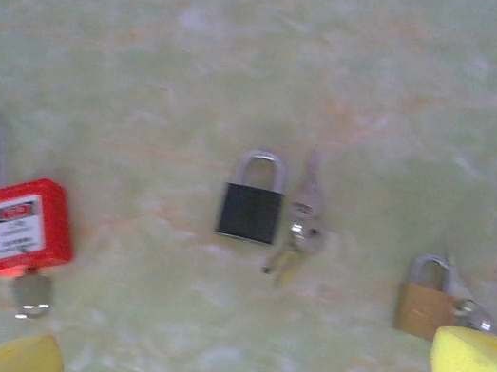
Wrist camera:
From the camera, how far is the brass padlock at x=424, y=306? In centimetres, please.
18

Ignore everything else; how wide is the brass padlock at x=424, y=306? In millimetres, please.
26

